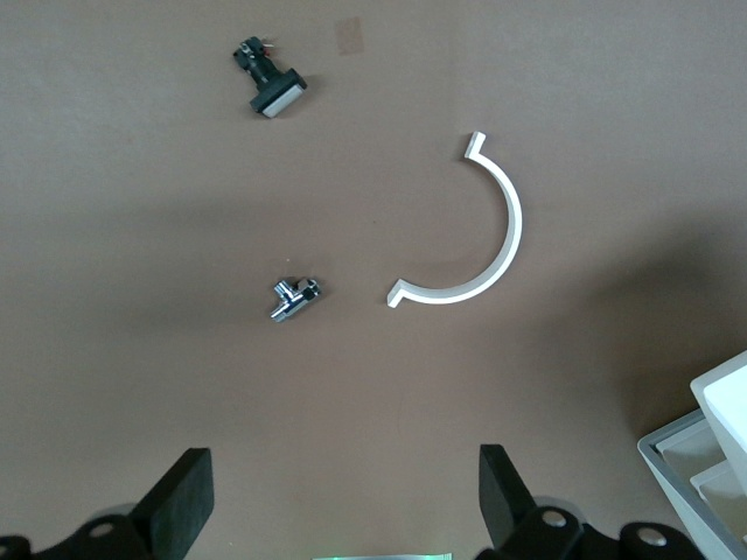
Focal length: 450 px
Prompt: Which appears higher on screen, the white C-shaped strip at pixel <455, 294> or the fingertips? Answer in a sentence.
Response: The white C-shaped strip at pixel <455, 294> is higher in the picture.

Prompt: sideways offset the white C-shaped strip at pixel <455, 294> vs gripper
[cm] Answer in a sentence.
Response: The sideways correction needed to align the end effector with the white C-shaped strip at pixel <455, 294> is 9.3cm to the right.

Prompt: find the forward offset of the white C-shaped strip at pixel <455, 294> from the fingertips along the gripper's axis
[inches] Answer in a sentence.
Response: Projected onto the approach axis, the distance from the fingertips to the white C-shaped strip at pixel <455, 294> comes to 12.5in.

